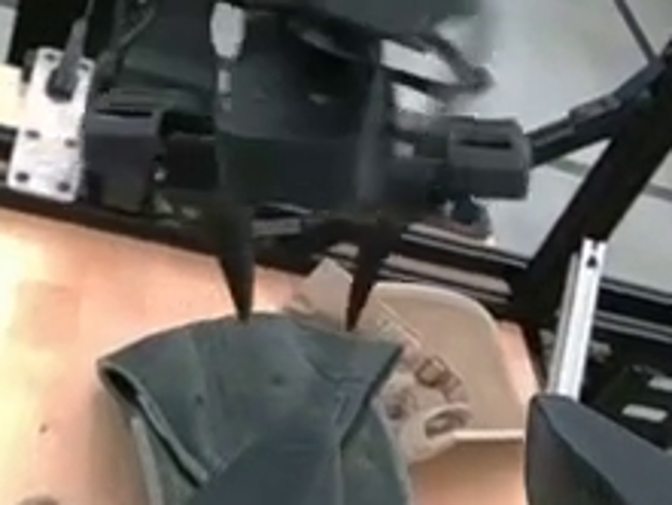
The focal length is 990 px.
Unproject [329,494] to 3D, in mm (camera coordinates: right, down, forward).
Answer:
(-1, 22, 89)

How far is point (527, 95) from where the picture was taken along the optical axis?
10.047 feet

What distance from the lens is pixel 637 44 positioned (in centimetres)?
372.3

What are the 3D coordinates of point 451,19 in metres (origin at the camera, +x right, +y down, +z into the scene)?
(0.036, -0.073, 0.308)

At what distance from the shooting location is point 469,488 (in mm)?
702

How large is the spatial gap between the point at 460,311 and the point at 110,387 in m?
0.310

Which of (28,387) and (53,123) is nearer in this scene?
(28,387)

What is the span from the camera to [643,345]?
3.009 feet

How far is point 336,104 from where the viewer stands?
33.5 centimetres

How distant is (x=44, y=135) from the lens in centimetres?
76.8

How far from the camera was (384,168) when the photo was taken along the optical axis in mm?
348

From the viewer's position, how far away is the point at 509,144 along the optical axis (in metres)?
0.392

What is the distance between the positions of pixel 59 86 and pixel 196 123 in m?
0.440

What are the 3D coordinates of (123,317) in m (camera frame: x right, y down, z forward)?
(-0.151, 0.046, 0.698)

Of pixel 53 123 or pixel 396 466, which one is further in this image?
pixel 53 123

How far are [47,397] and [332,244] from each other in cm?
27.7

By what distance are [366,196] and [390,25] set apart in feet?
0.214

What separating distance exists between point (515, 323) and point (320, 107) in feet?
1.832

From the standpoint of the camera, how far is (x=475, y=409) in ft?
2.493

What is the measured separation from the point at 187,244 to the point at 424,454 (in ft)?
0.847
